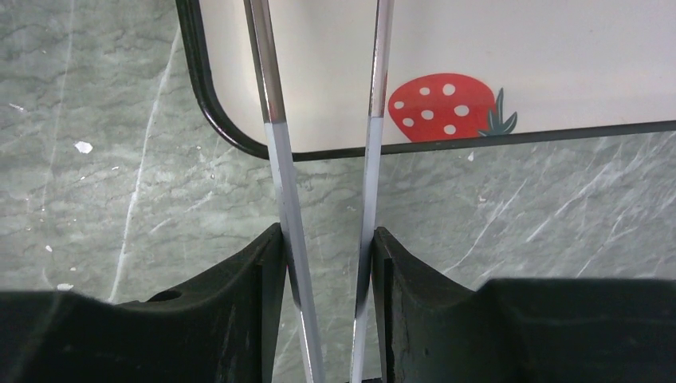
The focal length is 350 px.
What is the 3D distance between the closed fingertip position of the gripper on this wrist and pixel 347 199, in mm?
75

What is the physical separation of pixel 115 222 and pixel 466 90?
8.54 inches

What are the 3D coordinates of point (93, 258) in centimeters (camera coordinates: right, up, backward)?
(-15.0, -4.1, -20.4)

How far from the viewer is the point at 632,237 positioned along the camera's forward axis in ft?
0.98

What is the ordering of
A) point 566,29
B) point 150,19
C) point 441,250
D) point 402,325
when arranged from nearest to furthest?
point 402,325 < point 150,19 < point 566,29 < point 441,250

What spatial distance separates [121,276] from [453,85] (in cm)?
23.2

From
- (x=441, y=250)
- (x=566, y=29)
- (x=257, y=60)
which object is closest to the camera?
(x=257, y=60)

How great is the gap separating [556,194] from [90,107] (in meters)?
0.30

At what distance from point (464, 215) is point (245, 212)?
15.1cm

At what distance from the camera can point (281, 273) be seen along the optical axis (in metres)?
0.13

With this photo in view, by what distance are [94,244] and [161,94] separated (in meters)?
0.10

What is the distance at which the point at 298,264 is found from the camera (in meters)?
0.13

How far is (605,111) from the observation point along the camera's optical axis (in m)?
0.22

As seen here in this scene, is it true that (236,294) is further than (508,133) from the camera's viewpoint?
No

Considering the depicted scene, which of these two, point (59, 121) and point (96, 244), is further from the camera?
point (96, 244)

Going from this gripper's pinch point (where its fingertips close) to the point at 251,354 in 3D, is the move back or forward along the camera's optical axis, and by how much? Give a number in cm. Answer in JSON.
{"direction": "back", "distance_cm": 6.6}

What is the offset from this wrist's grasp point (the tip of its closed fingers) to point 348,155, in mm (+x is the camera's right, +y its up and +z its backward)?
(8, 37, -41)

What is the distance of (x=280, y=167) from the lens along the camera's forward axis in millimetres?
126

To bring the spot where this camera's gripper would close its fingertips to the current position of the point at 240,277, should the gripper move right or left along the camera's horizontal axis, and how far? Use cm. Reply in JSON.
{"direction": "left", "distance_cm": 2.1}

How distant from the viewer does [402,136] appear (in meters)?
0.20

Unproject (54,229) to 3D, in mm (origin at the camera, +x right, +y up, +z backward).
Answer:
(-163, -22, -192)

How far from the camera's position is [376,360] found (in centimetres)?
28.4

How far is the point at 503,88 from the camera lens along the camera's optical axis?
0.21 meters

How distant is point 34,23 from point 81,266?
0.13 m

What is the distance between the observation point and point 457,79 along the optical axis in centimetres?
19.7

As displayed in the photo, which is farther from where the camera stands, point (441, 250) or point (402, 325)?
point (441, 250)

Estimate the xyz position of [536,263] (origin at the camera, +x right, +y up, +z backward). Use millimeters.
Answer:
(161, -62, -288)
